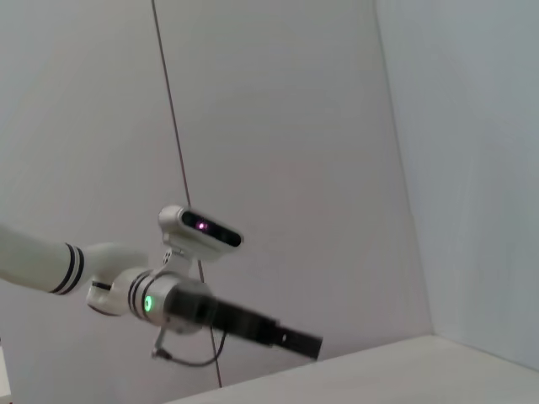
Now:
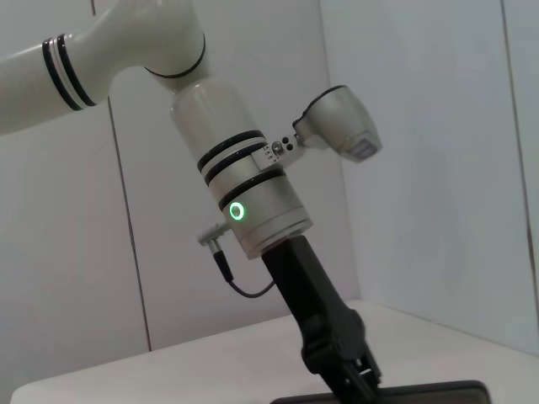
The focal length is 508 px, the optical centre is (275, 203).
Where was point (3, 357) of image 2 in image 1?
[84, 390]
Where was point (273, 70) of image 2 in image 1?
[336, 105]
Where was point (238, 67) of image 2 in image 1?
[301, 104]
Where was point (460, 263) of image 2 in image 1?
out of view
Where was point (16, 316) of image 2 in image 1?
[95, 350]
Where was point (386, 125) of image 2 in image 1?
[456, 157]
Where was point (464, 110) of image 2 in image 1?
out of view
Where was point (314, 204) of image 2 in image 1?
[381, 238]
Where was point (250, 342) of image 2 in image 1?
[320, 381]
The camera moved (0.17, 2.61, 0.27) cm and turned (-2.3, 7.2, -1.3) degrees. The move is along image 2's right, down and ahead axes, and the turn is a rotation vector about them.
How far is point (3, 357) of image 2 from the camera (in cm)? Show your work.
Match in image 1: (84, 390)
Lens distortion: small
Without the rotation = (84, 390) rotated by (2.3, -7.2, 1.3) degrees = (6, 372)
Disparity in y = 372 - 357 = 15 px
Pixels from centre = 372 - 203 = 169 px
Depth = (focal length * move down - pixels from centre * move ahead) / disparity = (508 * 2.61 - 169 * 0.27) / 15 = (1325.88 - 45.63) / 15 = 1280.25 / 15 = 85.3 cm
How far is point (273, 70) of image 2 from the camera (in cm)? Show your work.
Match in image 1: (336, 105)
Lens distortion: small
Without the rotation = (336, 105) rotated by (2.3, -7.2, 1.3) degrees = (275, 85)
Disparity in y = 85 - 70 = 15 px
Pixels from centre = 85 - 203 = -118 px
Depth = (focal length * move down - pixels from centre * move ahead) / disparity = (508 * 2.61 - (-118) * 0.27) / 15 = (1325.88 - (-31.86)) / 15 = 1357.74 / 15 = 90.5 cm
